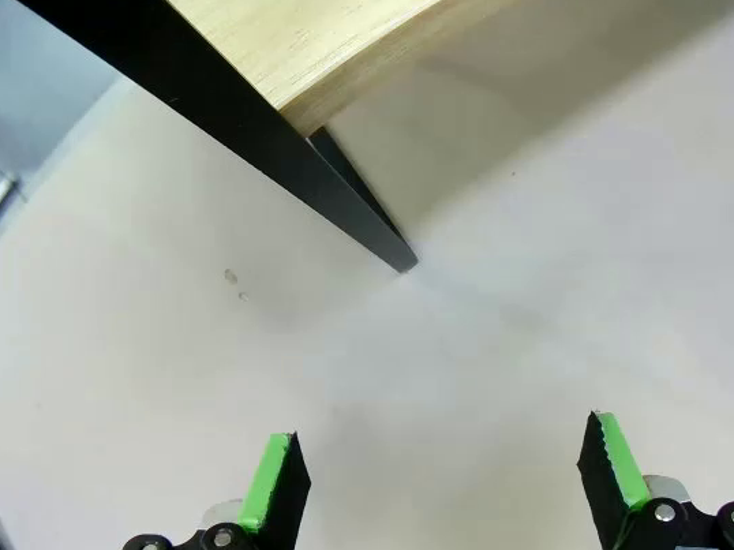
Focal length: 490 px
A string stretched from the point at 502,75 to the point at 498,410 would measure 0.175 m.
A string stretched from the point at 424,264 to the point at 534,40 would measure 0.143 m.
A string stretched from the point at 669,198 to the point at 205,180 would measure 0.257 m.
The point at 498,410 has a depth from the camera of 0.223 m.
Relative to the camera, the point at 4,422 sits at a depth of 0.299 m.
Comparing the point at 205,180 with the point at 669,198, the nearer to the camera is the point at 669,198.
From the viewpoint of this photo, the point at 502,75 is 0.247 m away.
The estimated depth of the point at 534,40 from the camera is 0.246 m.
